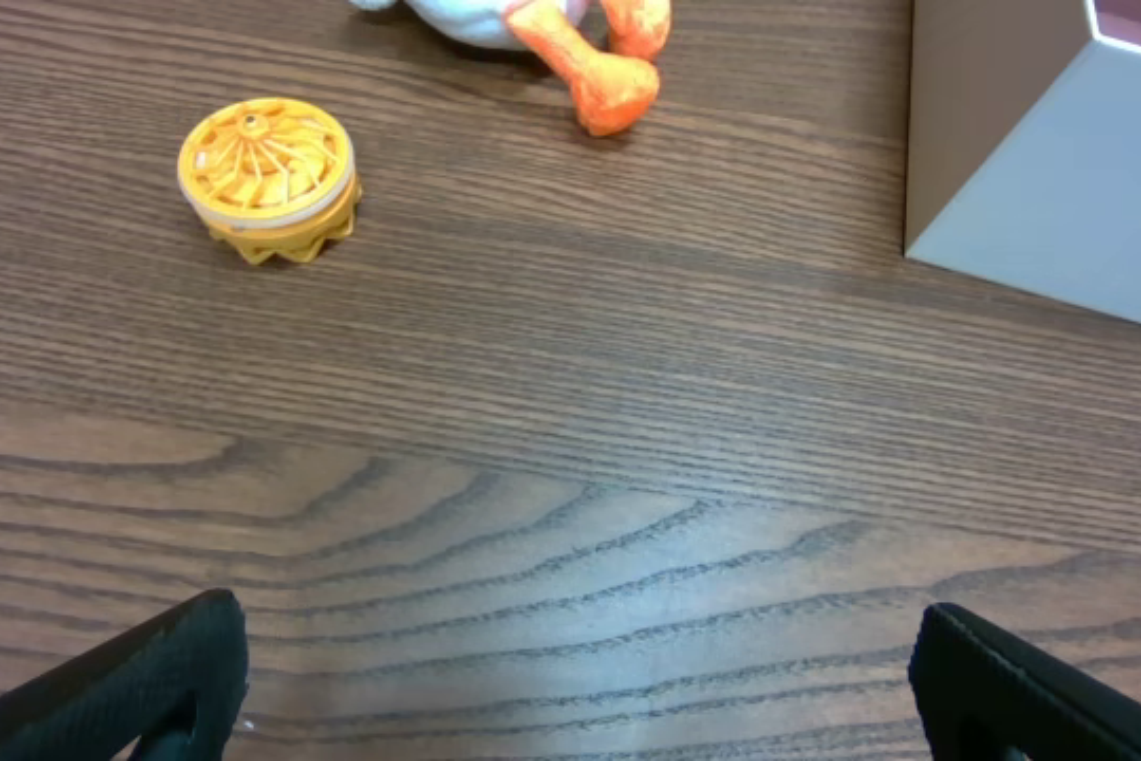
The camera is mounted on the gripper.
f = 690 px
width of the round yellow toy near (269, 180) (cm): 5.0
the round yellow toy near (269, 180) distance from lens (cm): 20.2
